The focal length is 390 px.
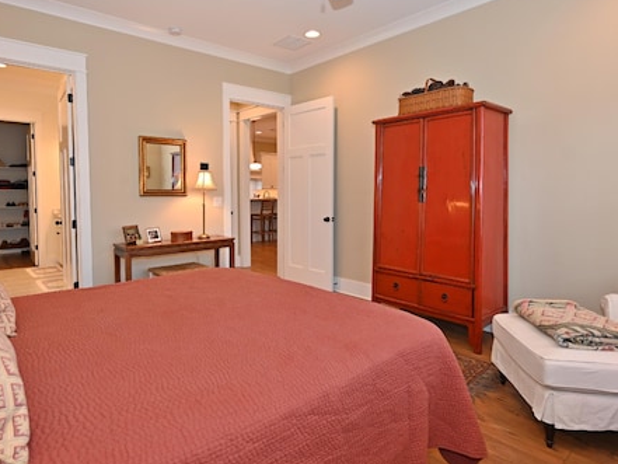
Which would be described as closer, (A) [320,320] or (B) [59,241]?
(A) [320,320]

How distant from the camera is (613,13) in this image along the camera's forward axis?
9.05 ft

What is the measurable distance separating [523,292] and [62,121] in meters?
4.56

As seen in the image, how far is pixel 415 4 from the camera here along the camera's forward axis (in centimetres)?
349

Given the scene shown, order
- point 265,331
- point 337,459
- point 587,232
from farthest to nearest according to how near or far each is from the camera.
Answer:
point 587,232 > point 265,331 > point 337,459

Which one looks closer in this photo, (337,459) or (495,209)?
(337,459)

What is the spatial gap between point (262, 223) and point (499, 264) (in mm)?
6746

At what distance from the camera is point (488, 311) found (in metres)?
3.15

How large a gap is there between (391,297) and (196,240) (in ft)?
6.62

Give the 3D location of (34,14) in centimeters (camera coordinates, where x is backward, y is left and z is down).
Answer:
(-313, 236, -186)

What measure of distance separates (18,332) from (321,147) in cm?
357

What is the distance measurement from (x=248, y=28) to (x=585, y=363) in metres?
3.77

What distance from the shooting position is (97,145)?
3560mm

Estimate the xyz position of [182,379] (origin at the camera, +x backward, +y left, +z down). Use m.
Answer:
(-1.10, 0.36, 0.41)

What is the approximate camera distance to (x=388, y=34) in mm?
3975

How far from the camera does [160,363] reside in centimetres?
119

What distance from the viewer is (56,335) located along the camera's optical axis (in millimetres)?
1393

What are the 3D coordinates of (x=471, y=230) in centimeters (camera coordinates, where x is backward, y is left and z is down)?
(-302, -120, -2)

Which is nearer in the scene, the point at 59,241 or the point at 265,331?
the point at 265,331

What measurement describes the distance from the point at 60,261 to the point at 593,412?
6.52m

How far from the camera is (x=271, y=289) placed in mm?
2110

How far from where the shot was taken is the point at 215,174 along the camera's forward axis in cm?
444

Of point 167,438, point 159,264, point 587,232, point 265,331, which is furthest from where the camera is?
point 159,264
